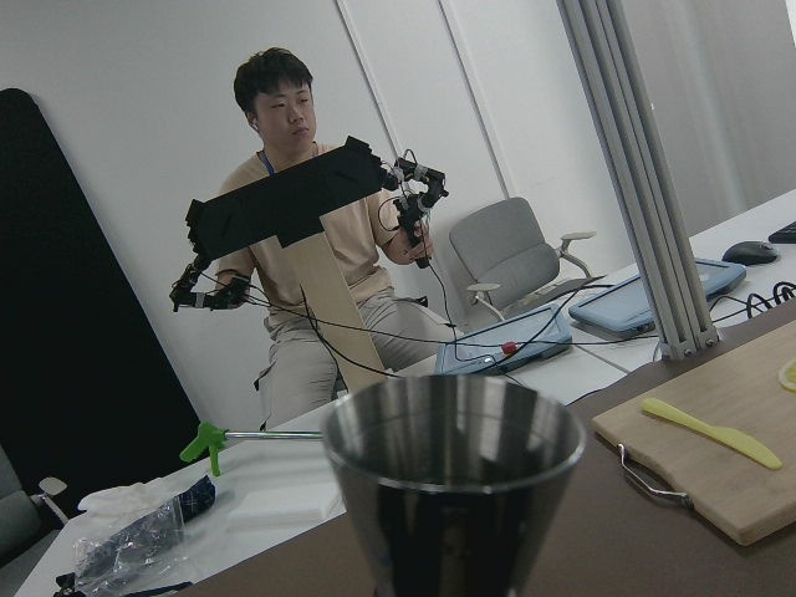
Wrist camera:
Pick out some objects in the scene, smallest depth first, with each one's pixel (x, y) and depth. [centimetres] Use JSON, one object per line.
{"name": "wooden cutting board", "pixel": [748, 501], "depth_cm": 46.7}
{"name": "yellow plastic knife", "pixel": [733, 438], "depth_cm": 53.8}
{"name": "clear plastic bag", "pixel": [147, 551], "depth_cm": 94.4}
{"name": "blue tray", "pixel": [623, 310], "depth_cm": 116.4}
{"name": "white cloth", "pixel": [137, 498], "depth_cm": 117.6}
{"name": "blue tray", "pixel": [541, 332], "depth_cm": 121.6}
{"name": "black computer mouse", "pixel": [743, 253], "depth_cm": 122.2}
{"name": "green grabber tool", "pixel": [212, 438], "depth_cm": 122.6}
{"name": "gray office chair", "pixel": [501, 245], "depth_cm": 258.9}

